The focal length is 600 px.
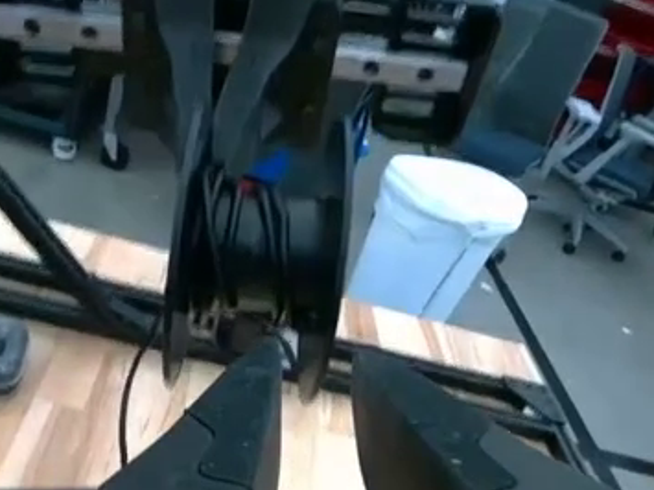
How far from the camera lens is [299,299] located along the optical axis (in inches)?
6.10

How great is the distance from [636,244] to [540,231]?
0.769 meters

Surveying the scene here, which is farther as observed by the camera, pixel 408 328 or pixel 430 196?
pixel 430 196

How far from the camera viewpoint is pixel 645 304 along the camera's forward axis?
3186mm

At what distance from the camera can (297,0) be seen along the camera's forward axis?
0.179 metres

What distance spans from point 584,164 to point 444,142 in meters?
3.515

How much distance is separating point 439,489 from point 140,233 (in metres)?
2.173

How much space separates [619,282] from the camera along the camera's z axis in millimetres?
3327

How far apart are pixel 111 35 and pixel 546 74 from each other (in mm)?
2894

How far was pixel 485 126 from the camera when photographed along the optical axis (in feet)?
9.668

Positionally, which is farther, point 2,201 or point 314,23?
point 2,201

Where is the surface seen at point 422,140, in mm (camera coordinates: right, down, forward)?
(34, -38, 225)

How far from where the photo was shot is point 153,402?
535 millimetres

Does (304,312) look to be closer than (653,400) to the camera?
Yes

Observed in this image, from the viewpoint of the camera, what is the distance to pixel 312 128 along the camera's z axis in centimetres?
20.1

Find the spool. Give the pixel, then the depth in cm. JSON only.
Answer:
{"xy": [264, 245], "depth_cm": 15.3}

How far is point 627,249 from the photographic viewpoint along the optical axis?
12.321ft

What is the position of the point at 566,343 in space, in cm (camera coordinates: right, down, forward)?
(98.7, 41.3, 258.0)
